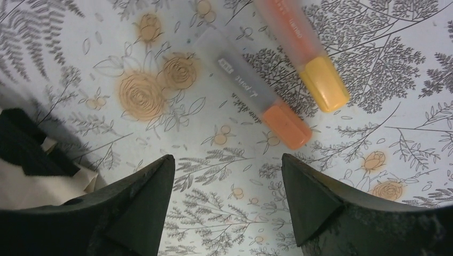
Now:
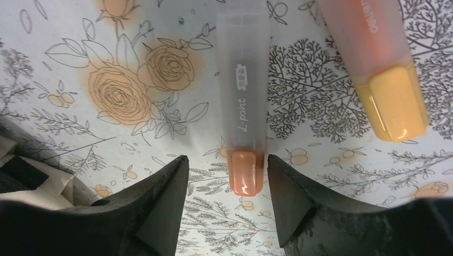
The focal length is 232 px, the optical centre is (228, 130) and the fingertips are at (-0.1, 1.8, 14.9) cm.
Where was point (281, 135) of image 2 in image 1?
[258, 120]
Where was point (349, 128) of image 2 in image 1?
[304, 110]
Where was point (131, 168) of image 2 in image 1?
[141, 164]
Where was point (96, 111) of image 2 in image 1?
[121, 111]
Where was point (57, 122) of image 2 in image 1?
[88, 123]
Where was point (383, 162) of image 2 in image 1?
[334, 137]
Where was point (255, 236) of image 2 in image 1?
[247, 230]
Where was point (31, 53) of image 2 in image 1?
[83, 68]
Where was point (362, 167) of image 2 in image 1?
[321, 143]
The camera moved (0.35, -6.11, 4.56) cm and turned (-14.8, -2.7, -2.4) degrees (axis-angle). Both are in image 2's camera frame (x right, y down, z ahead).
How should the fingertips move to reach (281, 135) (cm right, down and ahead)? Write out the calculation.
Same point in image 1: (258, 120)
Lens distortion: small
Without the rotation = (258, 120) rotated by (14.8, 2.7, 2.4) degrees = (273, 59)
Parallax in y = 59 - 135 = -76 px
Pixels from centre = 59 - 130 = -71 px
Depth = (focal length * move down - pixels from centre * move ahead) / parallax = (232 * (-6.11) - (-71) * 4.56) / (-76) = (-1417.52 - (-323.76)) / (-76) = -1093.76 / (-76) = 14.4 cm
Right of the camera = (x - centre x) * depth / focal length = (281 - 228) * 14.4 / 232 = 3.3 cm
Down from the camera = (y - centre y) * depth / focal length = (135 - 130) * 14.4 / 232 = 0.3 cm
Offset = (right, down, depth) - fingertips = (3.3, 0.3, 14.4) - (-0.1, 1.8, 14.9) = (3.4, -1.5, -0.5) cm
Between the fingers? maybe
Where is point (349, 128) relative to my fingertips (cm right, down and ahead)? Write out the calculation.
Same point in image 1: (304, 110)
Lens distortion: small
Without the rotation = (304, 110) rotated by (14.8, 2.7, 2.4) degrees = (323, 50)
Parallax in y = 50 - 128 = -78 px
Pixels from centre = 50 - 130 = -80 px
Depth = (focal length * move down - pixels from centre * move ahead) / parallax = (232 * (-6.11) - (-80) * 4.56) / (-78) = (-1417.52 - (-364.8)) / (-78) = -1052.72 / (-78) = 13.5 cm
Right of the camera = (x - centre x) * depth / focal length = (349 - 228) * 13.5 / 232 = 7.0 cm
Down from the camera = (y - centre y) * depth / focal length = (128 - 130) * 13.5 / 232 = -0.1 cm
Offset = (right, down, depth) - fingertips = (7.0, -0.1, 13.5) - (-0.1, 1.8, 14.9) = (7.1, -1.9, -1.4) cm
Between the fingers? no
